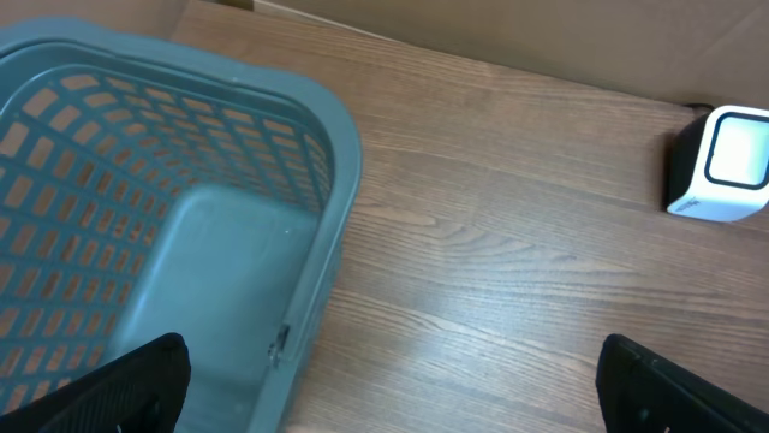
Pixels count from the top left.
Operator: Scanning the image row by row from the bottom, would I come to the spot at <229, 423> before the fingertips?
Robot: Yes.
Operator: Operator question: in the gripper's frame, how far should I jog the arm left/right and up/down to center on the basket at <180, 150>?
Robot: Move the gripper 22.5 cm left and 4.9 cm down.
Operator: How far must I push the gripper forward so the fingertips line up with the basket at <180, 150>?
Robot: 34.1 cm ahead.
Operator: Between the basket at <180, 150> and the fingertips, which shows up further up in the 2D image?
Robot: In the 2D image, the basket at <180, 150> appears further up.
